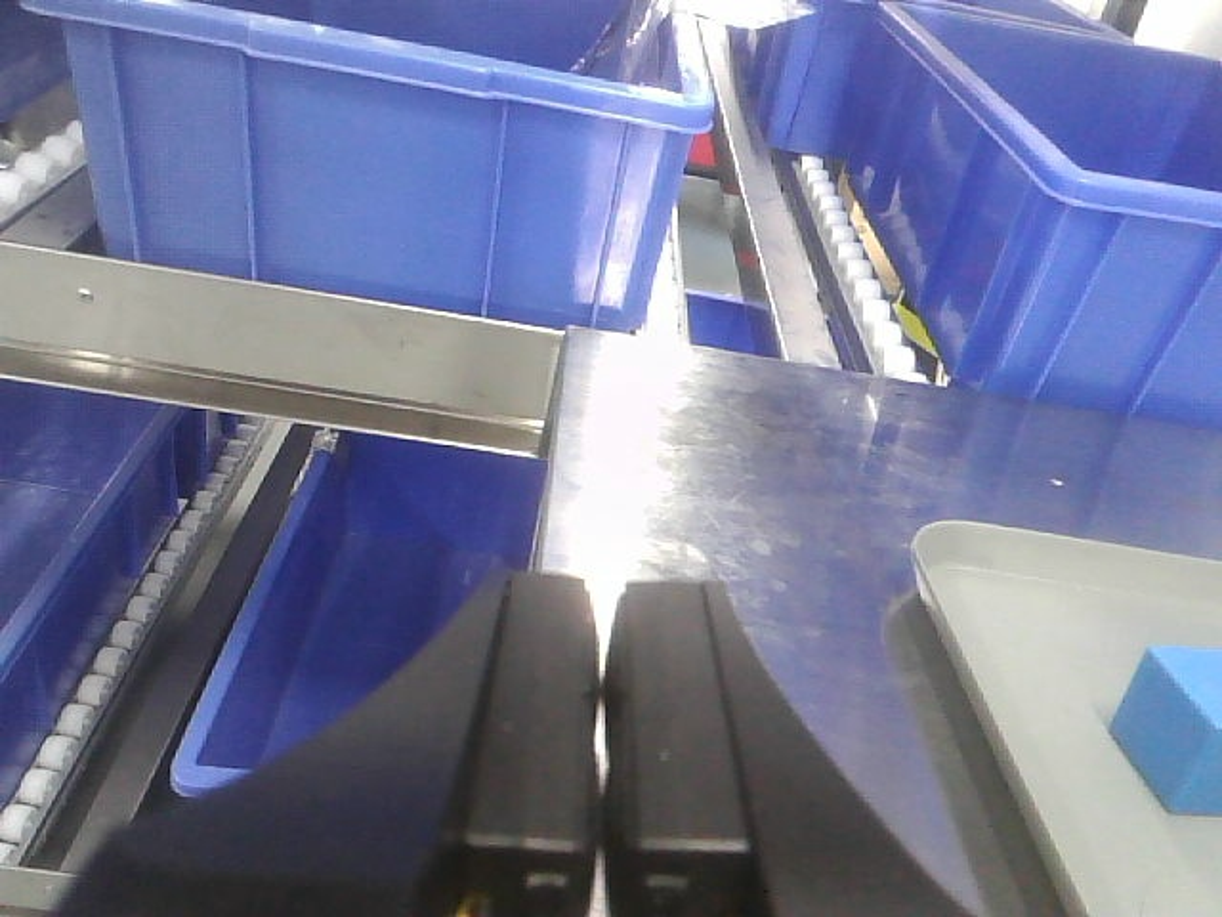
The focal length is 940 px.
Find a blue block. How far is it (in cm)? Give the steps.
Position in the image: (1169, 717)
Edges: (1166, 648), (1166, 807)
Size in the image = 807 - 648 = 159 px
Real size: about 4.7 cm
Distance = focal length * real size / size in the image = 940 * 4.7 / 159 = 27.8 cm
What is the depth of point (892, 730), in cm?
31.2
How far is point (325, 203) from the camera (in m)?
0.526
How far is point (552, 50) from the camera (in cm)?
87.5
